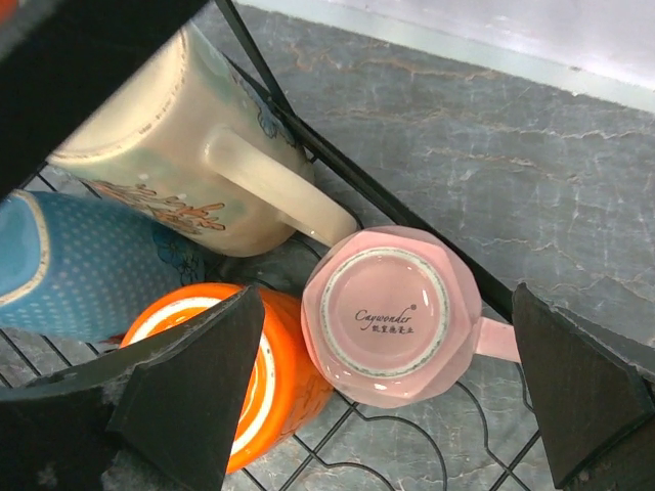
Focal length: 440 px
Suppose a gust pushed the pink cup at (x=397, y=331) leftward in the camera's view. Would that bring it nearer to the light blue cup at (x=69, y=261) side to side?
yes
From the camera's view, does putting your hand on the right side of the light blue cup at (x=69, y=261) and pushing move the light blue cup at (x=69, y=261) toward the orange mug at (x=289, y=393)?
no
To decrease the gap between the orange mug at (x=289, y=393) and the pink cup at (x=397, y=331) by moving only the orange mug at (x=289, y=393), do I sweep it right or left in the image?
right
Splitting the photo into two halves along a vertical line through the gripper, is the cream patterned mug at (x=183, y=148) found in the right or left part?
left
